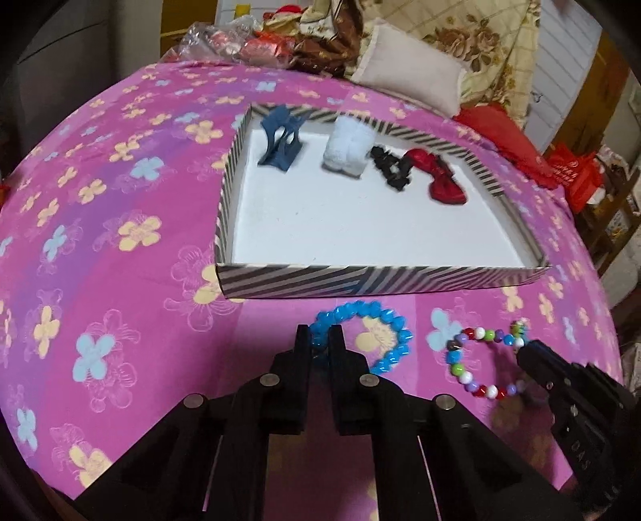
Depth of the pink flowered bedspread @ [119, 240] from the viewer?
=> 14.4 centimeters.
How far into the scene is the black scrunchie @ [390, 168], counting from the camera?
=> 24.8 centimeters.
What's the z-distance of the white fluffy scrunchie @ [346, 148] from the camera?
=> 20.7 centimeters.
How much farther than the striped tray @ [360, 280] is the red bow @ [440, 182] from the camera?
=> 10.9 centimeters.
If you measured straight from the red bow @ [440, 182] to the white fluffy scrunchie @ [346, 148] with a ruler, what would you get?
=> 12.1 centimeters.
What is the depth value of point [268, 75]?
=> 43.7 centimeters.
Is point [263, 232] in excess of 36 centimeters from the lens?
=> No.
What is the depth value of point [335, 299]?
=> 15.6 centimeters.
